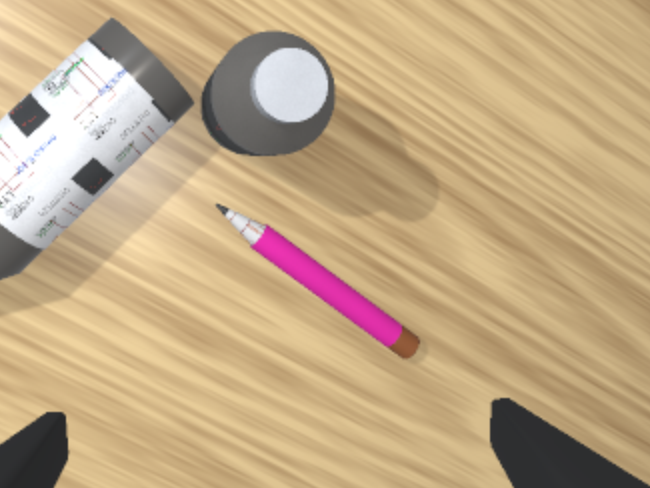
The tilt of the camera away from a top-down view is 16°.
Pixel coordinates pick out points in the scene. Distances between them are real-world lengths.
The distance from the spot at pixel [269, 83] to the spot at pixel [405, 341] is 8.0 in.
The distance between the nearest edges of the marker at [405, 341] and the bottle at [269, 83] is 1.2 in.
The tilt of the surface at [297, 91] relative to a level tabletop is 0°.
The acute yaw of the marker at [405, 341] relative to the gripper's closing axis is 38°.
